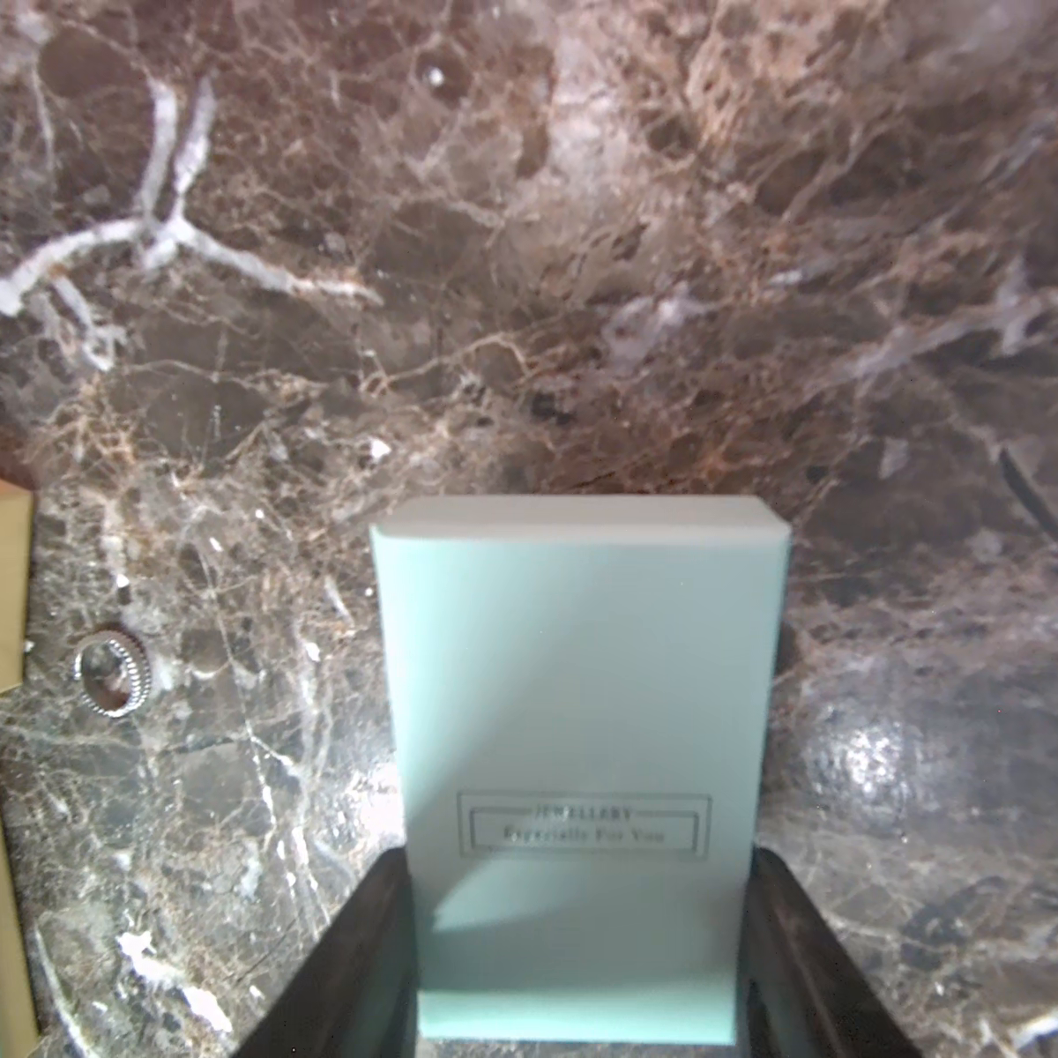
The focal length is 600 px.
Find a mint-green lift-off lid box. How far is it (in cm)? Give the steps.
Position in the image: (583, 619)
Endpoints: (398, 767), (759, 770)
Apparent span = √((759 − 398)² + (770 − 767)²) = 361 px
Actual span ≈ 4.9 cm
Depth = focal length × actual span / apparent span = 600 × 4.9 / 361 = 8.1 cm
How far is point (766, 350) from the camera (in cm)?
10.1
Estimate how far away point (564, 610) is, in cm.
7.6
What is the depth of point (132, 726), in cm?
14.5
